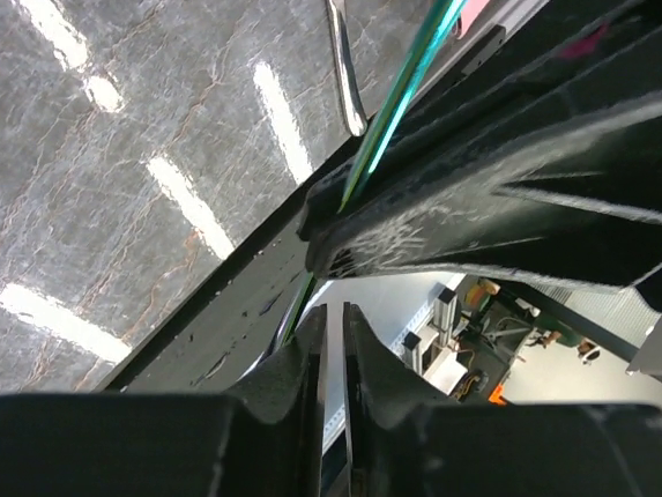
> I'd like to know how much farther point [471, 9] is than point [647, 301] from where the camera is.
21.6 centimetres
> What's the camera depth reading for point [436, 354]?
102.9 centimetres
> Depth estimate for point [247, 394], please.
7.6 centimetres
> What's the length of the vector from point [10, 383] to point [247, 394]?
22.9 centimetres
